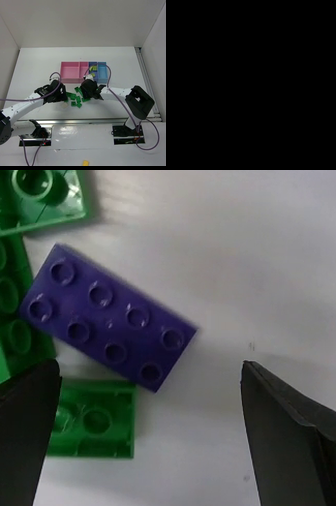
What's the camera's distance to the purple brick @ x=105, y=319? 15.0 centimeters
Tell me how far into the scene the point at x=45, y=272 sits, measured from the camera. 14.6 centimeters
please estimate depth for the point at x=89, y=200 14.3 centimeters
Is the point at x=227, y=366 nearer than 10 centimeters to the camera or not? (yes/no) No
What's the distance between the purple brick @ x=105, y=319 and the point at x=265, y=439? 7.1 centimeters
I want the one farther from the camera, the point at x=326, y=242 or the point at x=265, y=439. The point at x=326, y=242
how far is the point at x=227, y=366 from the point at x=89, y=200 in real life 8.7 centimeters
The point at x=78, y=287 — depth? 14.7 centimeters
